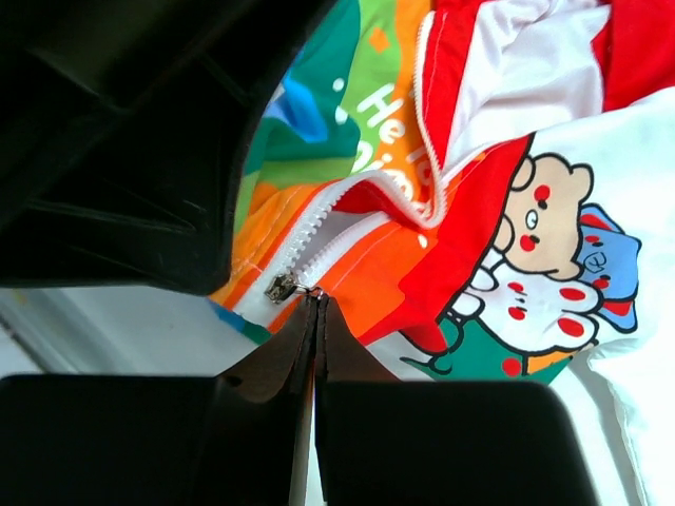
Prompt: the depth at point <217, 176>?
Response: 10.4 cm.

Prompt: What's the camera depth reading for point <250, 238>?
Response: 15.4 cm.

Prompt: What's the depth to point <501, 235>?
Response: 29.0 cm.

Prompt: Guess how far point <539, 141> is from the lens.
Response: 28.3 cm.

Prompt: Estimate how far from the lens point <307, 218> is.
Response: 15.7 cm.

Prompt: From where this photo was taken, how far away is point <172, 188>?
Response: 10.1 cm.

